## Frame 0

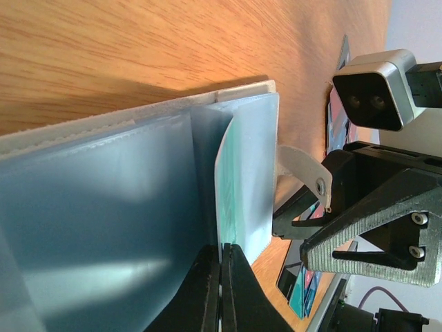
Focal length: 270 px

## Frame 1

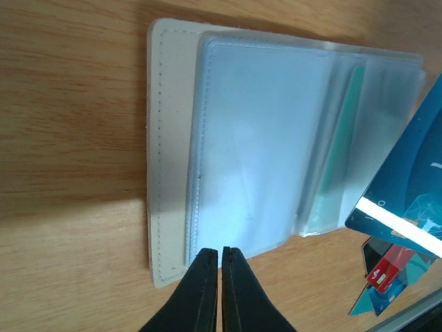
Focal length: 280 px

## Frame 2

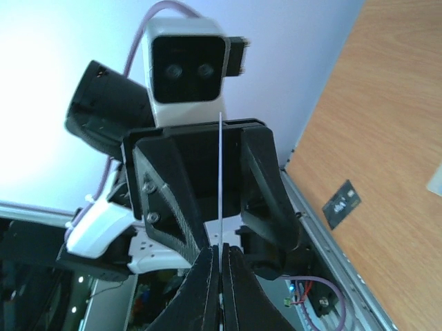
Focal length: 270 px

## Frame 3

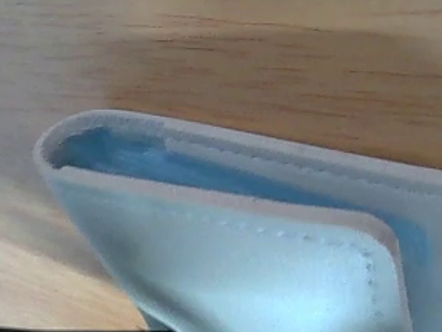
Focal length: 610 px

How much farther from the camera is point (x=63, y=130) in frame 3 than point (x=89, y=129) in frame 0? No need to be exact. 44 millimetres.
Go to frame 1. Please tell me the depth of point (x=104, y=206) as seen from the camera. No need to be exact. 101 millimetres.
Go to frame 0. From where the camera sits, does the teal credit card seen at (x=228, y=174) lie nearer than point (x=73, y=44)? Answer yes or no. No.
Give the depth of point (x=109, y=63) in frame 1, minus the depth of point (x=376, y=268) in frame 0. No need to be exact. -66 millimetres.
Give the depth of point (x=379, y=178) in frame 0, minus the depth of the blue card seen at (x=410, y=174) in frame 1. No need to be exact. 54 millimetres.
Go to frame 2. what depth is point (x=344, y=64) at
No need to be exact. 558 millimetres.
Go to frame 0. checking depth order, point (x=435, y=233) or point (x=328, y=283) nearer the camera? Point (x=435, y=233).
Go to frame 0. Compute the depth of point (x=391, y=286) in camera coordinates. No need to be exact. 715 millimetres.
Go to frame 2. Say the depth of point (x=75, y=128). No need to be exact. 243 millimetres.
